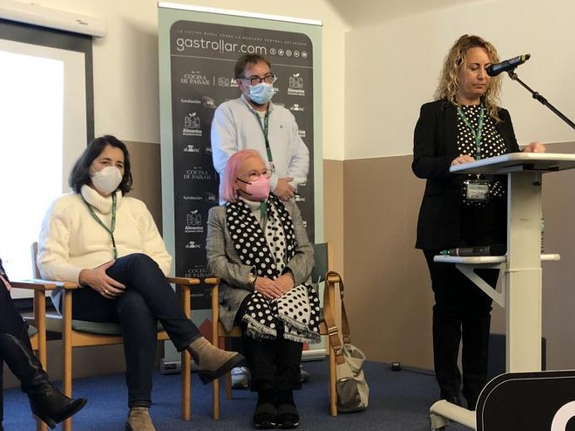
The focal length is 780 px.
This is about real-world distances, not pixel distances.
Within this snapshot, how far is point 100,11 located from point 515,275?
102 inches

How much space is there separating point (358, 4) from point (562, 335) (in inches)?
95.8

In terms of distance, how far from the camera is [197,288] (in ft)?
12.4

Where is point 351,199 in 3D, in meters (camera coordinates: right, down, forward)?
(0.39, -0.09, 4.68)

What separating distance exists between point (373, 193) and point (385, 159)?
8.3 inches

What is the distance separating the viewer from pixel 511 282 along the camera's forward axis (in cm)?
226

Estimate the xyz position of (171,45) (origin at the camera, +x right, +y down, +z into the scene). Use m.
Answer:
(-0.56, -0.84, 3.97)

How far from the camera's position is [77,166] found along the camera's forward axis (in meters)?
3.08

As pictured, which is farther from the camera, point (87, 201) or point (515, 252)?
point (87, 201)

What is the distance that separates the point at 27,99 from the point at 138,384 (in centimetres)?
164

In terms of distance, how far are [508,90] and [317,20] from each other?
3.98 ft

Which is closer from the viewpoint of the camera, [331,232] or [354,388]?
[354,388]

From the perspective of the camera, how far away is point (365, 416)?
9.78 ft

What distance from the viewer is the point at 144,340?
2738 millimetres

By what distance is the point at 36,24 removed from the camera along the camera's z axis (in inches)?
145

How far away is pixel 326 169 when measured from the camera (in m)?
4.69

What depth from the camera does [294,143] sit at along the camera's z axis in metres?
3.98

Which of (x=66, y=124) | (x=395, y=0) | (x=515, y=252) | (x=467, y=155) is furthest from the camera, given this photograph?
(x=395, y=0)

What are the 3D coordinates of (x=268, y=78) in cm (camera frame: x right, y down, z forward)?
(-8, -65, 380)

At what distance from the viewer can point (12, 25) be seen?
12.0 feet

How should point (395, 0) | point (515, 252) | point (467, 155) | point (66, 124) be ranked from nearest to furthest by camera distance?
1. point (515, 252)
2. point (467, 155)
3. point (66, 124)
4. point (395, 0)

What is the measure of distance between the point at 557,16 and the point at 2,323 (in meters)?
2.79

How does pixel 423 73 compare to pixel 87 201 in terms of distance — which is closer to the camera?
pixel 87 201
